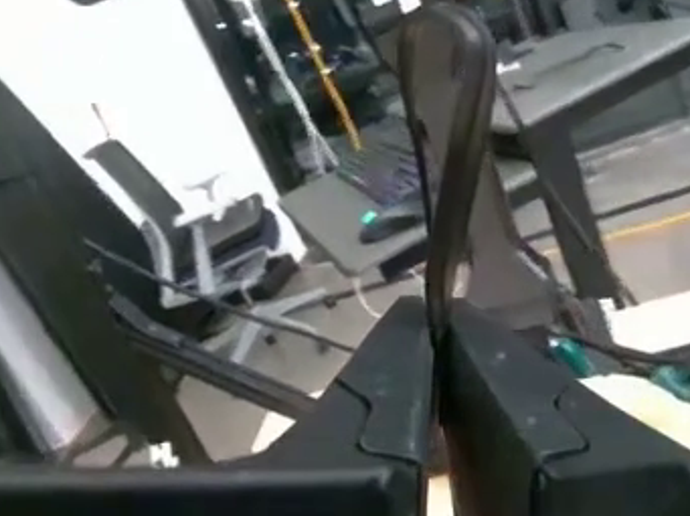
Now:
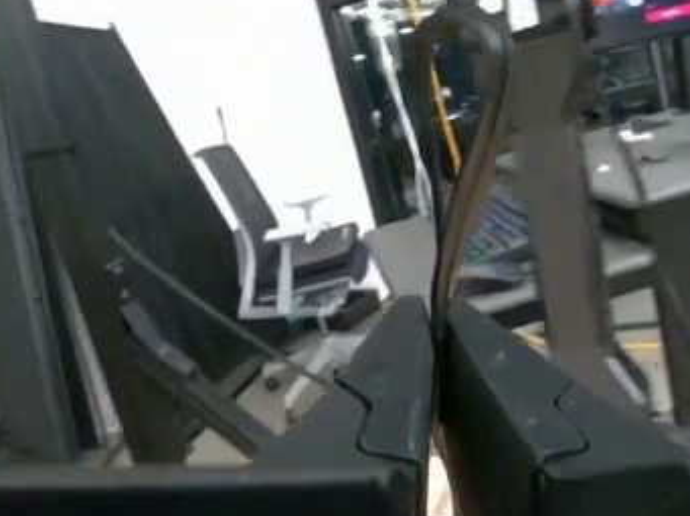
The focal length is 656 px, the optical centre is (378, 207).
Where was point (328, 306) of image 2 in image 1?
[250, 277]
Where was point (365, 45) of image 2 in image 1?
[227, 12]
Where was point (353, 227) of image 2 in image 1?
[257, 198]
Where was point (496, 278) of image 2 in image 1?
[408, 214]
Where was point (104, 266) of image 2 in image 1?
[86, 268]
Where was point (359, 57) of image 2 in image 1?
[222, 25]
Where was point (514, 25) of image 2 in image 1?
[403, 10]
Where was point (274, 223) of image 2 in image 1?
[178, 208]
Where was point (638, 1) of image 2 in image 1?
out of view
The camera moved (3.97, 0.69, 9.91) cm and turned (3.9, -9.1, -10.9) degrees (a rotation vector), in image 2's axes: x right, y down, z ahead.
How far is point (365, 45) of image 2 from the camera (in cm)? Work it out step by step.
Match in image 1: (227, 12)
Lens distortion: small
Without the rotation = (227, 12) rotated by (-3.9, 9.1, 10.9) degrees = (369, 48)
Parallax in x = 369 − 365 = 4 px, too small to triangulate
Depth ≈ 340.6 cm
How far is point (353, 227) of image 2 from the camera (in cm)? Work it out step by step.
Match in image 1: (257, 198)
Lens distortion: small
Without the rotation = (257, 198) rotated by (-3.9, 9.1, 10.9) degrees = (362, 230)
Parallax in x = 362 − 353 = 9 px, too small to triangulate
Depth ≈ 299.2 cm
